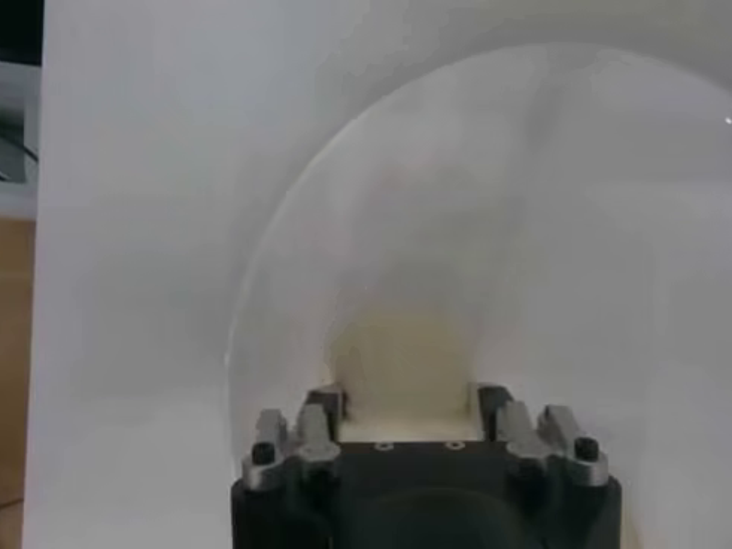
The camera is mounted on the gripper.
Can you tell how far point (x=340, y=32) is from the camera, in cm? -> about 23.4 centimeters
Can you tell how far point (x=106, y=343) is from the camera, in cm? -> about 24.1 centimeters
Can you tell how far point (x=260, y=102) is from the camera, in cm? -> about 23.5 centimeters
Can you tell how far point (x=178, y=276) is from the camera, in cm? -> about 23.8 centimeters
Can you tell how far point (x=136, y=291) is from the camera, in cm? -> about 23.9 centimeters
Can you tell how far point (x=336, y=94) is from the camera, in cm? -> about 23.5 centimeters
